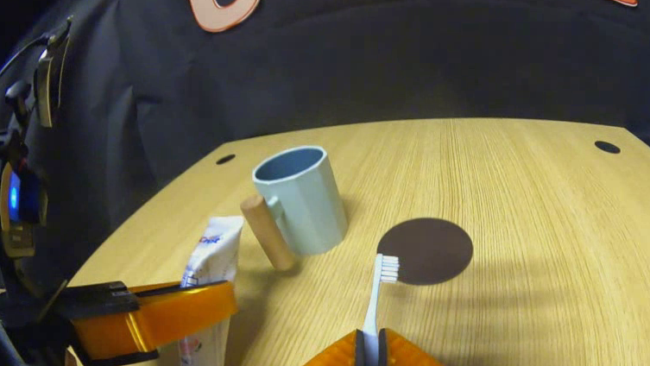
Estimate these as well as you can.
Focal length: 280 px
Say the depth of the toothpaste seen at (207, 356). 15.1 centimeters
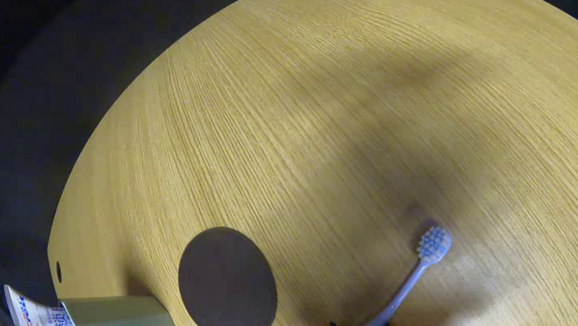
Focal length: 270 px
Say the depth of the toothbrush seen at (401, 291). 11.7 centimeters
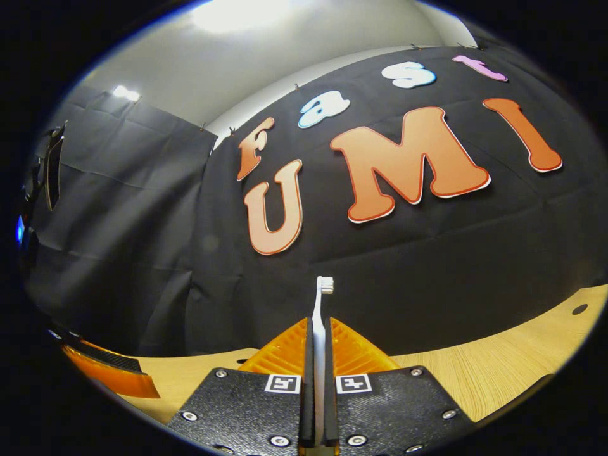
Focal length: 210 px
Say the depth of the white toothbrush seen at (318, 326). 12.8 centimeters
